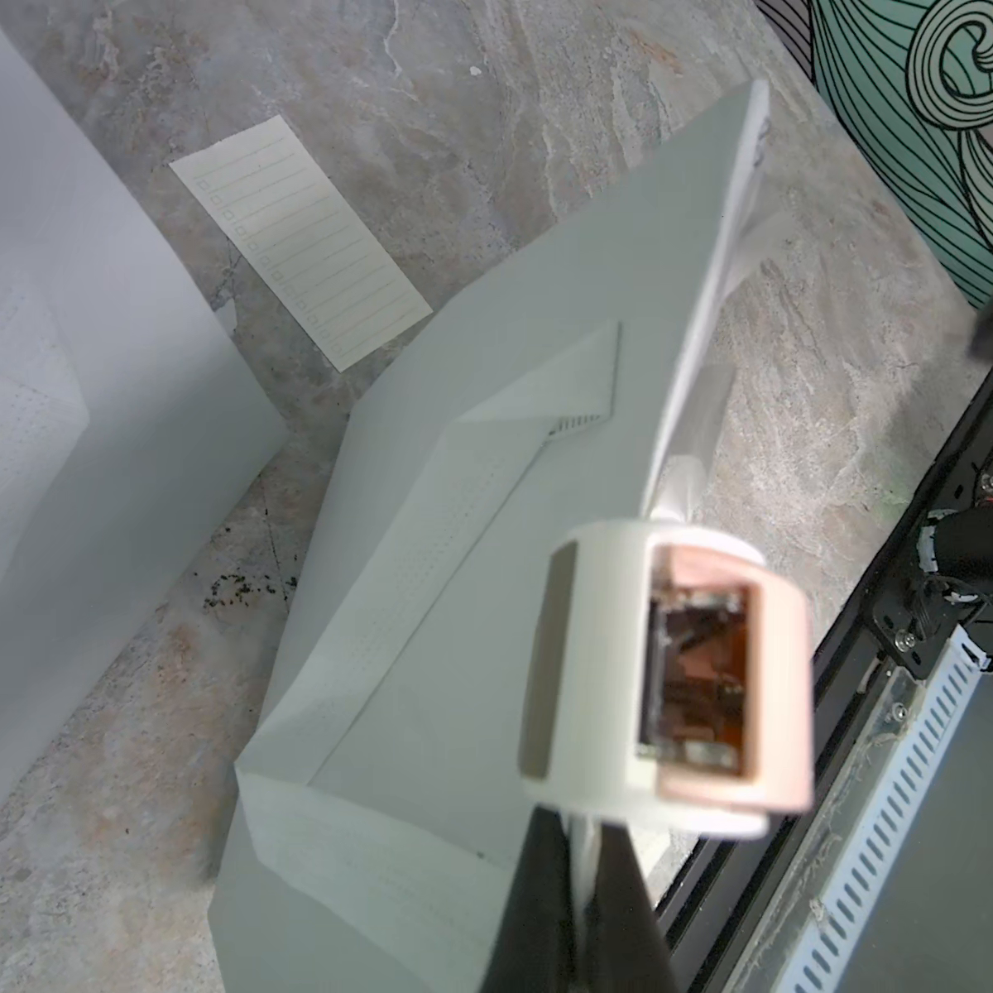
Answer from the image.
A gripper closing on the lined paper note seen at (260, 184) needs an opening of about sixty-six millimetres.
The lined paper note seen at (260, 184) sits three hundred twenty-two millimetres from the camera.
